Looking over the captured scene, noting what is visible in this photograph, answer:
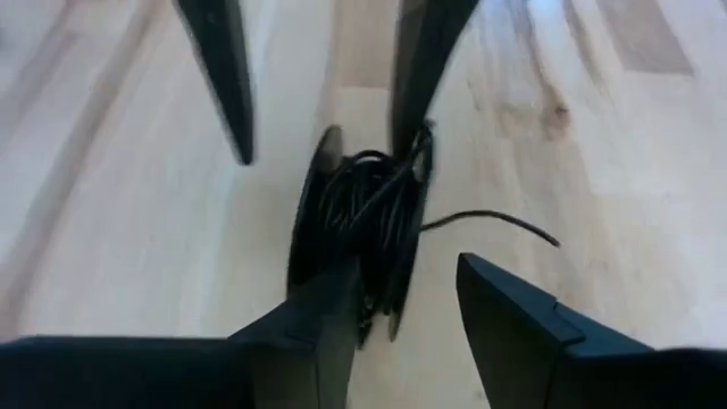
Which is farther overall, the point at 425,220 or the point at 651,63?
the point at 651,63

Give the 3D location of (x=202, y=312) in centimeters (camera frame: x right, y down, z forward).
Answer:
(-6.6, 4.2, 14.6)

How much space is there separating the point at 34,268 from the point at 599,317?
0.777ft

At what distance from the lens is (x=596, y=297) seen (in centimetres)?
15.5

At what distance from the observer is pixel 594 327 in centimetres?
6.1

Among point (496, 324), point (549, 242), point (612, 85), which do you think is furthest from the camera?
point (612, 85)

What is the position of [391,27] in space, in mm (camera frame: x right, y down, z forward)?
(16, -115, 234)

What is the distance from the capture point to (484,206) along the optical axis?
17.5 centimetres

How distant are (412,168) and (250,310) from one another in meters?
0.086

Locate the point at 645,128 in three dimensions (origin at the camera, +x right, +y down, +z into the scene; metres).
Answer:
(0.154, -0.044, 0.201)

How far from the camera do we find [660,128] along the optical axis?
7.91 inches

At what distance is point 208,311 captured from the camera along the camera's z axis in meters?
0.147

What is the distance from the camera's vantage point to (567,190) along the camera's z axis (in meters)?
0.180

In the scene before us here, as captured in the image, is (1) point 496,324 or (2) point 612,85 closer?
(1) point 496,324

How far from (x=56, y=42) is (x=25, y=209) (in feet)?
0.383

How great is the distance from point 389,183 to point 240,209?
0.273ft

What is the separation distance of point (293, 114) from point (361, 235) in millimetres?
106

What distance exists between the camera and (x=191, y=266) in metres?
0.155

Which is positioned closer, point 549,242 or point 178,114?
point 549,242

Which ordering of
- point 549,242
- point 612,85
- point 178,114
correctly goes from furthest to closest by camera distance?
point 612,85 > point 178,114 > point 549,242

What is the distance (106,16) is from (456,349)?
0.281m

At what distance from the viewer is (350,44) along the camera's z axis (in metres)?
0.224

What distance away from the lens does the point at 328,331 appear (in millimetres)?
64
